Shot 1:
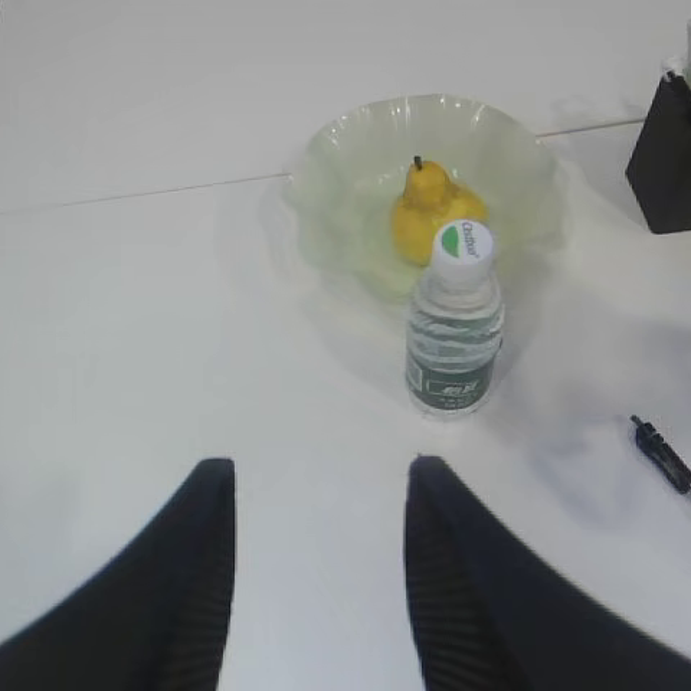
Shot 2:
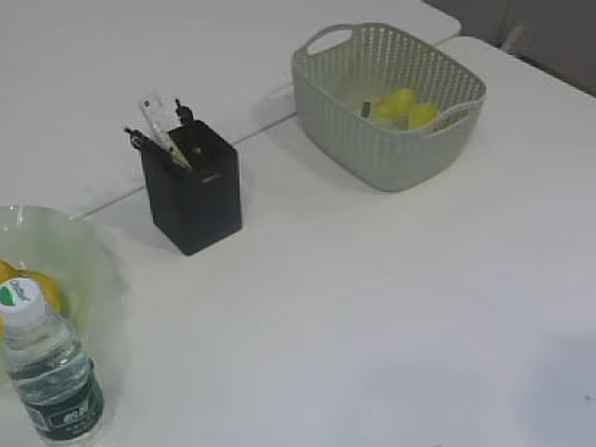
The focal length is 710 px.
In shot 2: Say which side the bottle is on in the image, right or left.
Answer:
Left
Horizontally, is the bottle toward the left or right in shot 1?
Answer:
Right
